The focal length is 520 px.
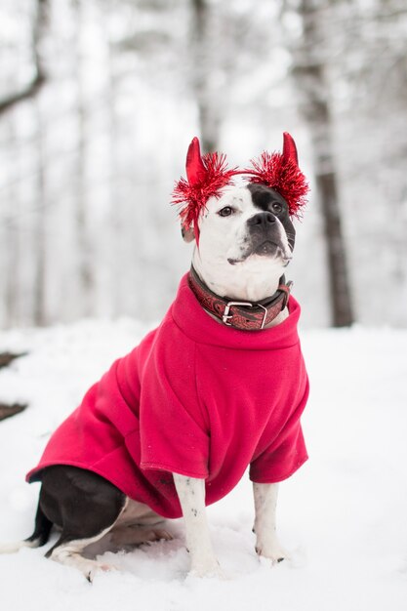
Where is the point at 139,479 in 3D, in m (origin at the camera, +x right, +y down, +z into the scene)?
(-0.27, 0.73, 2.18)

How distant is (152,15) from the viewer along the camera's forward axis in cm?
1178

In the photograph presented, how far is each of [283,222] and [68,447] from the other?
131 centimetres

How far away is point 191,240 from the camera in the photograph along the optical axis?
2.32 meters

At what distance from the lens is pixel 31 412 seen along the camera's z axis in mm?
3488

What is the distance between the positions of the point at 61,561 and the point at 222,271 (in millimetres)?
1300

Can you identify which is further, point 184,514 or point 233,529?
point 233,529

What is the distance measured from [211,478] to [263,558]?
0.37 m

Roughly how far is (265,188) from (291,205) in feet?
0.53

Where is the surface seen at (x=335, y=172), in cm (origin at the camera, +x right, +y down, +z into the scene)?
(212, -214, 834)

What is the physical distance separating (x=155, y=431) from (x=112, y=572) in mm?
555

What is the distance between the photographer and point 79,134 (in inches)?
471

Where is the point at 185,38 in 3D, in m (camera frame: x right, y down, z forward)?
(-0.31, -4.66, 9.05)

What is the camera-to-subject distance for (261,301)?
2068 millimetres

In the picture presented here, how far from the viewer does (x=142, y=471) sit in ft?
7.20

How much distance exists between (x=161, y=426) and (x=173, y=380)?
18cm

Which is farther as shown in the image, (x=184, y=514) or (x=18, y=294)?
(x=18, y=294)

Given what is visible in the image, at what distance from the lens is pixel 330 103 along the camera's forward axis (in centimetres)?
854

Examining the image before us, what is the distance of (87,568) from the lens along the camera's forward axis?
1969mm

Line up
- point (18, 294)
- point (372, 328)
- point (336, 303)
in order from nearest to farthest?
point (372, 328) → point (336, 303) → point (18, 294)

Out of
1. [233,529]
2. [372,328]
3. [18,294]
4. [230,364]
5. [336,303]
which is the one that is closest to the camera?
[230,364]

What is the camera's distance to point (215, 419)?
1924 mm
